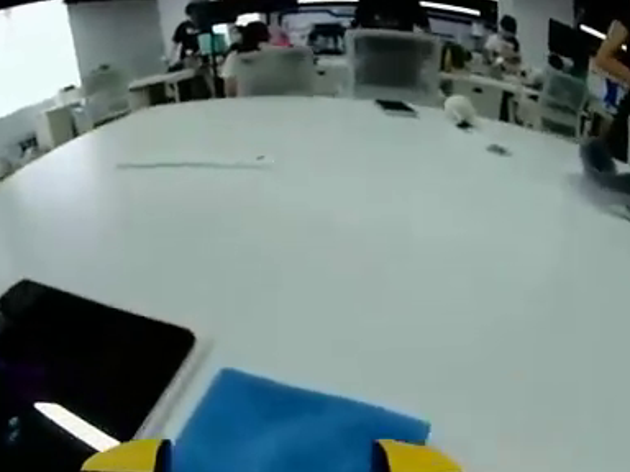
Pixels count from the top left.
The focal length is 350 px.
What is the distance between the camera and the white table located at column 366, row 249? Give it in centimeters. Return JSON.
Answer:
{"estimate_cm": 28.9}
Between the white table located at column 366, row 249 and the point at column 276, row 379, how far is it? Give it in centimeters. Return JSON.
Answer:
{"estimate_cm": 14.5}
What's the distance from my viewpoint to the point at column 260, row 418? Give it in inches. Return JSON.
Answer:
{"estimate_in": 5.7}
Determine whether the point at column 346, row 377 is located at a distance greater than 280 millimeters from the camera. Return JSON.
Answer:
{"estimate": false}
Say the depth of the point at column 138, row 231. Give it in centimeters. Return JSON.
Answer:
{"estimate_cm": 32.1}
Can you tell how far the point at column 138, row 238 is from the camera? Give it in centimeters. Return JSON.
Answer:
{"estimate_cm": 31.0}
